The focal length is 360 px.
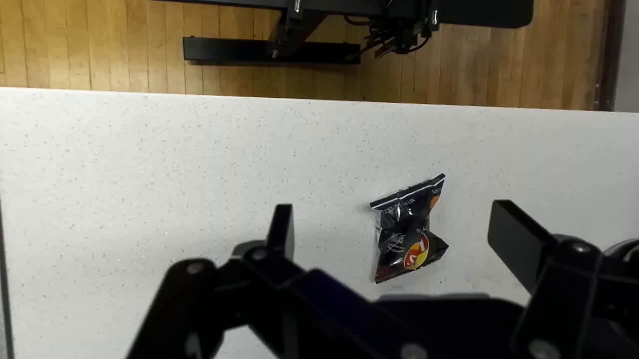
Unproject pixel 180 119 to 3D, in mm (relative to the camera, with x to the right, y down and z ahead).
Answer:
(-184, -72, 472)

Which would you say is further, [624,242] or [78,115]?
[624,242]

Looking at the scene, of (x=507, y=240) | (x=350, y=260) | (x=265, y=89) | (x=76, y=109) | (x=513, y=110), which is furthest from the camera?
(x=265, y=89)

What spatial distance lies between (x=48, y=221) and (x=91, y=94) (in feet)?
0.537

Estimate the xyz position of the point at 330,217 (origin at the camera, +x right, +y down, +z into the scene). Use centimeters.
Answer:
(1.1, 6.2, 54.2)

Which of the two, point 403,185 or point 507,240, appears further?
point 403,185

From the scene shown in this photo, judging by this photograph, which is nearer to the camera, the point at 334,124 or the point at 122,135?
the point at 122,135

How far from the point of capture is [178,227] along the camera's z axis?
48.8 cm

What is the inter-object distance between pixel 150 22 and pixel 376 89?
83.7 centimetres

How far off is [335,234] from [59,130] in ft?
1.250

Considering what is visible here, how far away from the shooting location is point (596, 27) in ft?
5.579

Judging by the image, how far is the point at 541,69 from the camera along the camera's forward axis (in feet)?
5.401

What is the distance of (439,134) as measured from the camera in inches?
22.52

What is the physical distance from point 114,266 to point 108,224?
0.056 metres

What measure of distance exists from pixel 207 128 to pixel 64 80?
100.9 centimetres

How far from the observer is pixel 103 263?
470 millimetres

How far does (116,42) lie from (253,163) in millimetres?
1002

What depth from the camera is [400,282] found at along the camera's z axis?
1.928 ft

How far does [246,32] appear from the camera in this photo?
1297 mm

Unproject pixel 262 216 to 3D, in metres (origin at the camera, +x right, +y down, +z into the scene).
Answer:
(-0.086, 0.058, 0.516)

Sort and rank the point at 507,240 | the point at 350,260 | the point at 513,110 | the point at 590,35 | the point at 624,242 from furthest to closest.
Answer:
the point at 590,35 → the point at 624,242 → the point at 513,110 → the point at 350,260 → the point at 507,240

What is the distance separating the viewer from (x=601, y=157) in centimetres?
66.6

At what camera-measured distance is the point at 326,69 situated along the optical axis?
54.61 inches
